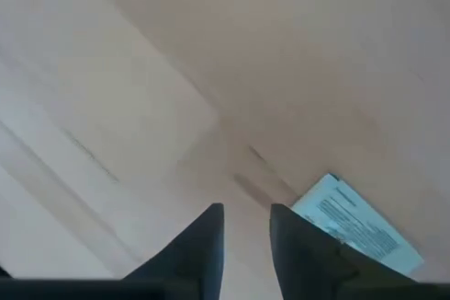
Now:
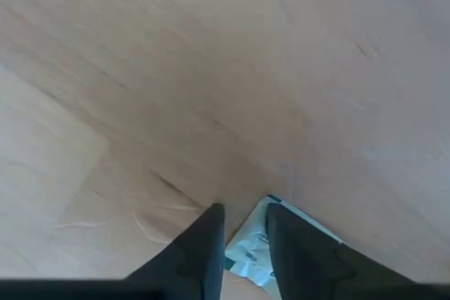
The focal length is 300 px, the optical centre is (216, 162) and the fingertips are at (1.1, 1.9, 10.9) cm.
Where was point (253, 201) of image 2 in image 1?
[318, 176]
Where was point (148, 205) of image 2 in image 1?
[242, 169]
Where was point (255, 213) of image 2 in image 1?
[318, 185]
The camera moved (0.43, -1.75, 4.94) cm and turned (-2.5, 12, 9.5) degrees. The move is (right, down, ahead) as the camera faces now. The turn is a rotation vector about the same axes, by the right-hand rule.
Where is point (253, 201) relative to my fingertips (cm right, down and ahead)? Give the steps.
In image 1: (318, 176)
Lens distortion: small
Corrected for the turn = (318, 176) rotated by (2.5, -12, -9.5) degrees = (252, 151)
Shift in y = 151 - 201 = -50 px
Pixels from centre = 151 - 162 = -11 px
Depth = (focal length · move down - pixels from centre · move ahead) / shift = (300 · (-1.75) - (-11) · 4.94) / (-50) = (-525 - (-54.34)) / (-50) = -470.66 / (-50) = 9.4 cm
Right of the camera = (x - centre x) · depth / focal length = (253 - 216) · 9.4 / 300 = 1.2 cm
Down from the camera = (y - centre y) · depth / focal length = (201 - 162) · 9.4 / 300 = 1.2 cm
From the fingertips = (right, down, depth) - fingertips = (1.2, 1.2, 9.4) - (1.1, 1.9, 10.9) = (0.1, -0.7, -1.5) cm
Would the fingertips close on that exact spot? maybe
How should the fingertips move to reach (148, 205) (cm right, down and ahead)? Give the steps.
In image 1: (242, 169)
Lens distortion: small
Corrected for the turn = (242, 169) rotated by (2.5, -12, -9.5) degrees = (179, 157)
Shift in y = 157 - 205 = -48 px
Pixels from centre = 157 - 162 = -5 px
Depth = (focal length · move down - pixels from centre · move ahead) / shift = (300 · (-1.75) - (-5) · 4.94) / (-48) = (-525 - (-24.7)) / (-48) = -500.3 / (-48) = 10.4 cm
Right of the camera = (x - centre x) · depth / focal length = (148 - 216) · 10.4 / 300 = -2.4 cm
Down from the camera = (y - centre y) · depth / focal length = (205 - 162) · 10.4 / 300 = 1.5 cm
From the fingertips = (right, down, depth) - fingertips = (-2.4, 1.5, 10.4) - (1.1, 1.9, 10.9) = (-3.5, -0.4, -0.5) cm
Would the fingertips close on that exact spot? maybe
